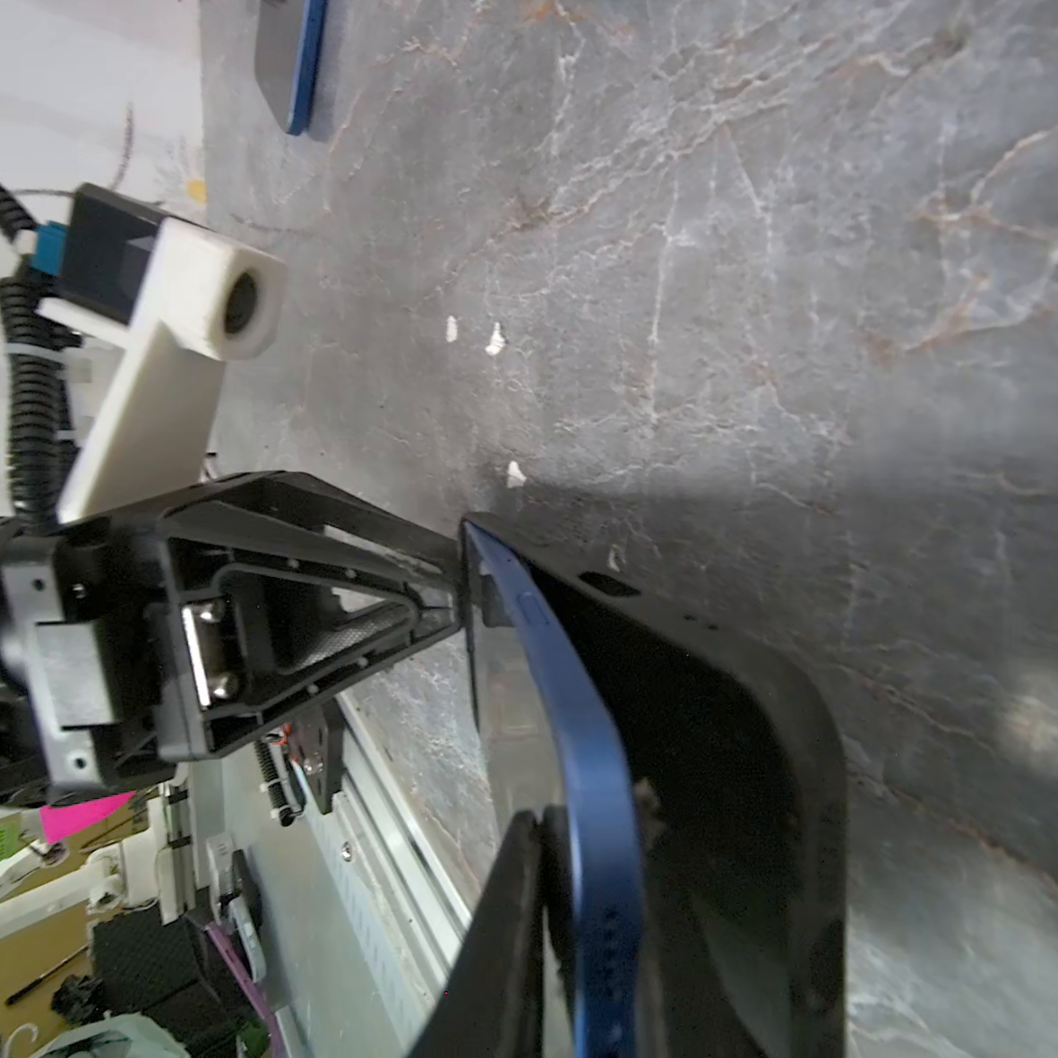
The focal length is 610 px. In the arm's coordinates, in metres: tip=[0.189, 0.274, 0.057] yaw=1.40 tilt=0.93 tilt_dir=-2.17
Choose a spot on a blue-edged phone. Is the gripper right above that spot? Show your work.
Blue-edged phone: at (280, 32)
Going straight down, the gripper lands at: (772, 737)
Gap right in the picture ≈ -0.283 m
Gap up in the picture ≈ 0.240 m
Picture right, in the arm's axes = (cos(yaw), sin(yaw)) = (cos(1.40), sin(1.40)) = (0.170, 0.985)
Picture up, in the arm's axes = (-sin(yaw), cos(yaw)) = (-0.985, 0.170)
Move = gap right * picture right + gap up * picture up = -0.283 * (0.170, 0.985) + 0.240 * (-0.985, 0.170) = (-0.285, -0.238) m
Goal = tip + move = (0.189, 0.274) + (-0.285, -0.238) = (-0.096, 0.036) m
Distance to move = sqrt((-0.285)^2 + (-0.238)^2) = 0.371 m
Lined up (within 0.02 m)? 0.371 >= 0.02, so no
